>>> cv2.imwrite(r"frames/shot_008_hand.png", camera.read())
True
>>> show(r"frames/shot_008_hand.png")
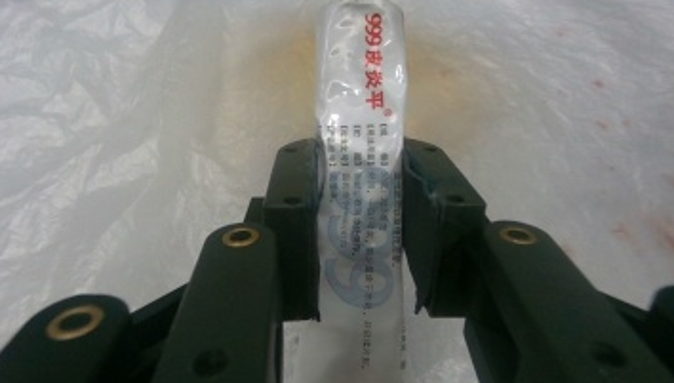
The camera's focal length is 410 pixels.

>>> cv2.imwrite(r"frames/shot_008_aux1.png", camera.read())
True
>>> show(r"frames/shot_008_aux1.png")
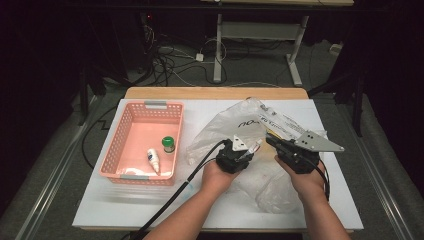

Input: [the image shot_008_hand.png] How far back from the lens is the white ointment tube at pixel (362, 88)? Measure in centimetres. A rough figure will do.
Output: 9
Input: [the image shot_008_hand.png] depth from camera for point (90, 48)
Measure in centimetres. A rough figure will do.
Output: 18
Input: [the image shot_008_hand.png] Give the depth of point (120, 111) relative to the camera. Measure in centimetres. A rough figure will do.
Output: 16
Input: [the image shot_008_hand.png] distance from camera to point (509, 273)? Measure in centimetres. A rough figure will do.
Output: 6
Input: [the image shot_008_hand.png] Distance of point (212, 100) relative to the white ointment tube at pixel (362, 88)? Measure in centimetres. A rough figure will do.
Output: 10
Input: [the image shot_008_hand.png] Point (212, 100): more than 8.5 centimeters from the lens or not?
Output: yes
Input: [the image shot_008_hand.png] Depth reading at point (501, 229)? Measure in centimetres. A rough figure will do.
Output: 8
